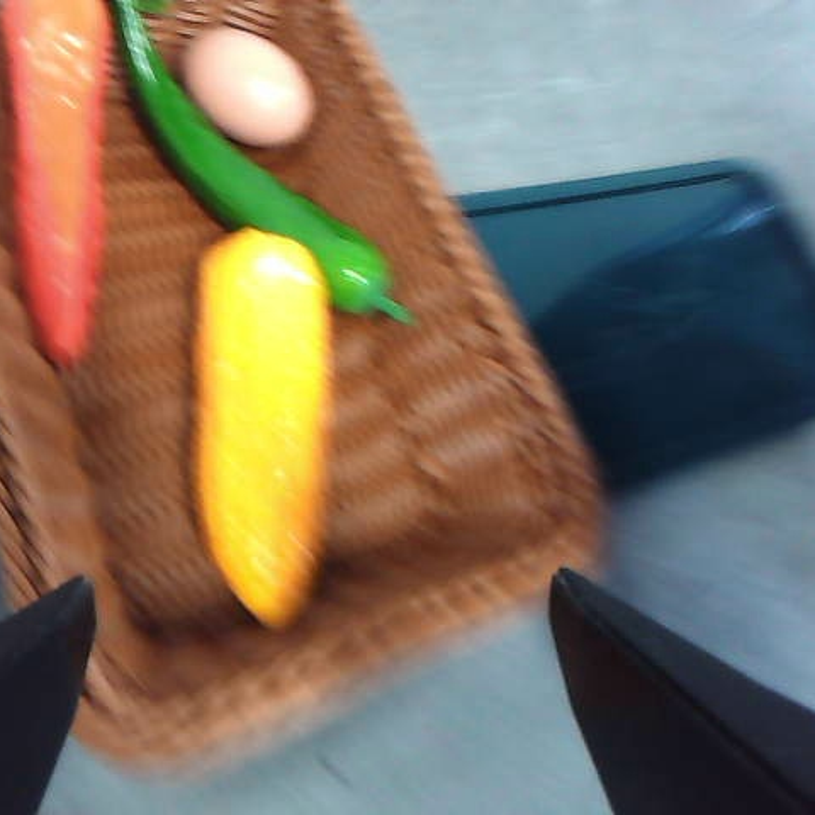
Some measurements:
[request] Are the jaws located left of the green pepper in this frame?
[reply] no
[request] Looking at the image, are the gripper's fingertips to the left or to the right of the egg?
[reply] right
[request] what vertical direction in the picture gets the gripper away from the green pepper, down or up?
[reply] down
